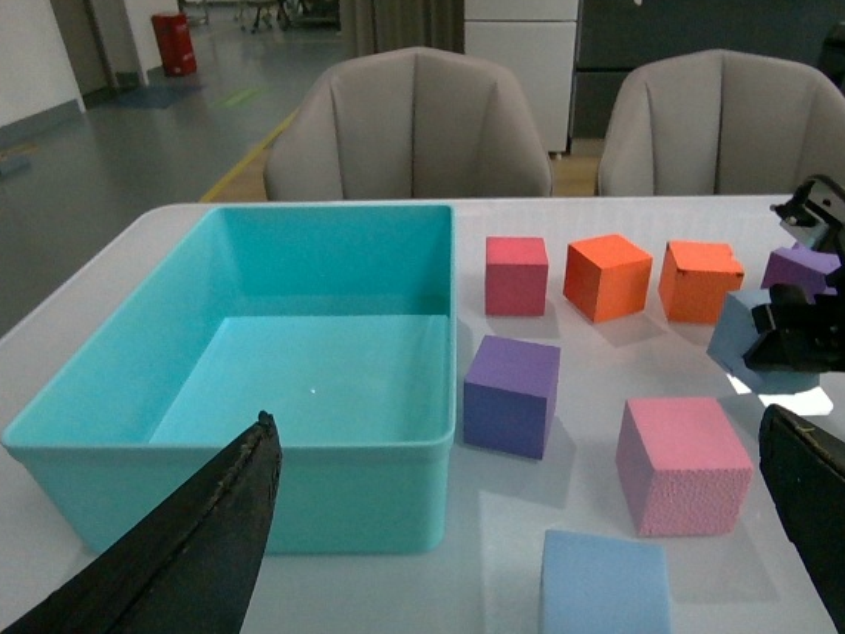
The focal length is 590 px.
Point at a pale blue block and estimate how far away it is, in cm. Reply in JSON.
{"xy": [603, 583], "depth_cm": 27.3}
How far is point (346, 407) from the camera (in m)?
0.471
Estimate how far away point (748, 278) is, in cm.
64.9
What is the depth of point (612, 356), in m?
0.528
